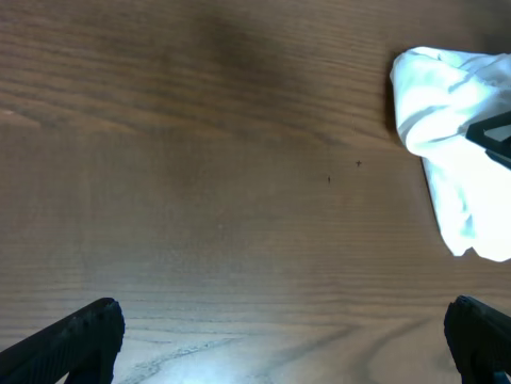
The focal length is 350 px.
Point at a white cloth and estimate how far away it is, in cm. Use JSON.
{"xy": [457, 86], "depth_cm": 34.1}
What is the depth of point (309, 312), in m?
0.327
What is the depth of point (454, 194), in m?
0.363
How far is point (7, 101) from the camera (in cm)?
27.8
